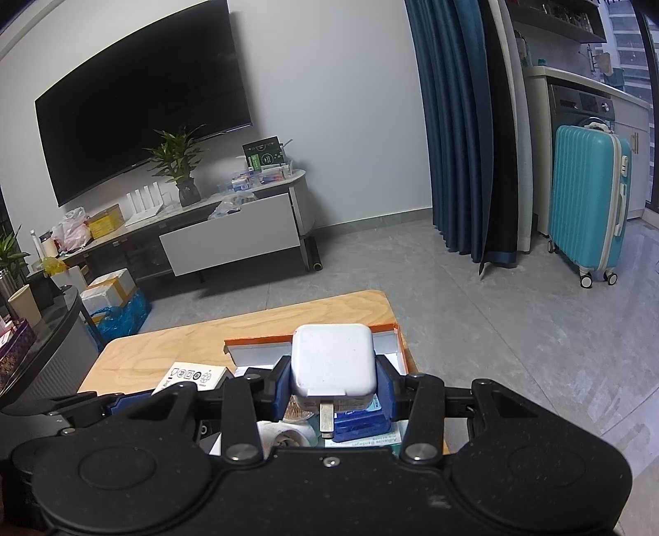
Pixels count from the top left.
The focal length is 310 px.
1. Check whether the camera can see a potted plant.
yes
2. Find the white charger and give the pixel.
x=333, y=363
